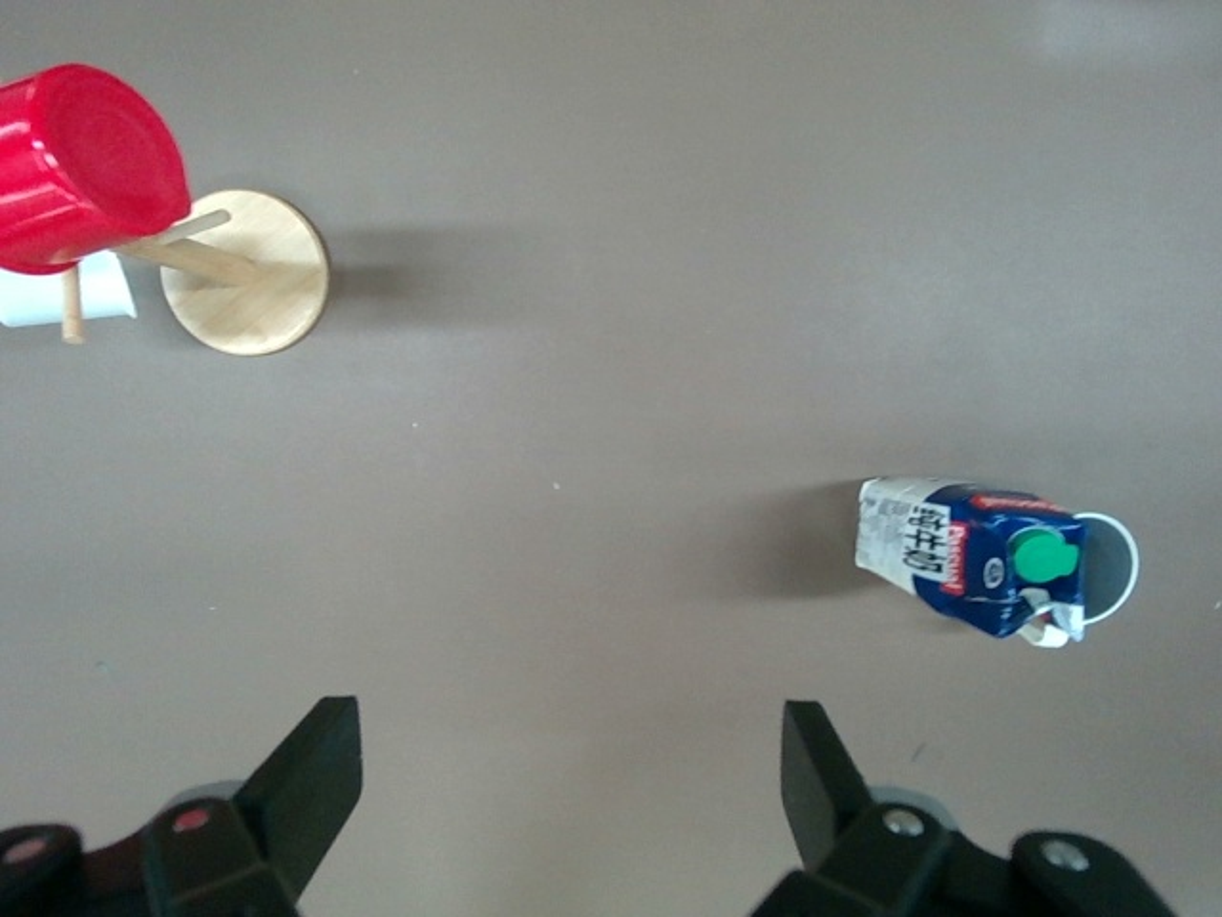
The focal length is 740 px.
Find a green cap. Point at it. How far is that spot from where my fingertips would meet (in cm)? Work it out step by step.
Where the fingertips would meet: at (570, 746), depth ≈ 16.4 cm
Green cap: at (1041, 553), depth ≈ 42.5 cm
Ahead = object depth - fingertip depth = 42.5 - 16.4 = 26.1 cm
Right of the fingertips ≈ 25.6 cm
Down from the fingertips ≈ -1.2 cm
Straight-line distance = √(ahead² + right² + down²) = √(26.1² + 25.6² + (-1.2)²) = 36.6 cm
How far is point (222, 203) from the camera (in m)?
0.556
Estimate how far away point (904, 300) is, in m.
0.595
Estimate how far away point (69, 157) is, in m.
0.286
